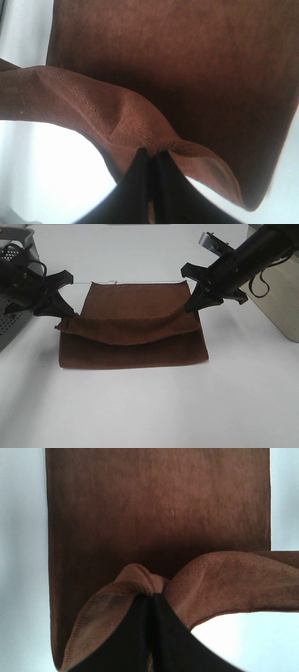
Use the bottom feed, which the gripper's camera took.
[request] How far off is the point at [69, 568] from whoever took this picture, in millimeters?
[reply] 214 mm
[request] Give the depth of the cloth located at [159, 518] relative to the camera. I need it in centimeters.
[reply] 25.0 cm
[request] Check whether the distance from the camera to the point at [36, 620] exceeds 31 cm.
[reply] Nope
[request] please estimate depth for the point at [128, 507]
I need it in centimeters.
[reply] 23.6 cm
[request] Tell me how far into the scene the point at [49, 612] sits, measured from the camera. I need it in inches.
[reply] 8.1 in
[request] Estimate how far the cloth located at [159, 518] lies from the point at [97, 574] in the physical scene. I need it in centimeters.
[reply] 8.8 cm
